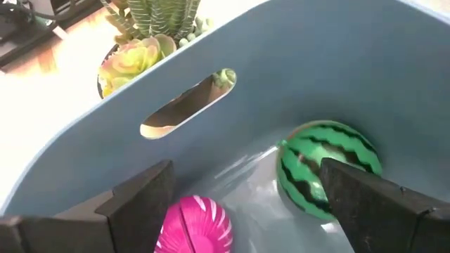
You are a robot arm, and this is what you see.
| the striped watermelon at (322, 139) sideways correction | right 1.9 inches |
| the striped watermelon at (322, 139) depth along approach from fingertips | 1.3 inches |
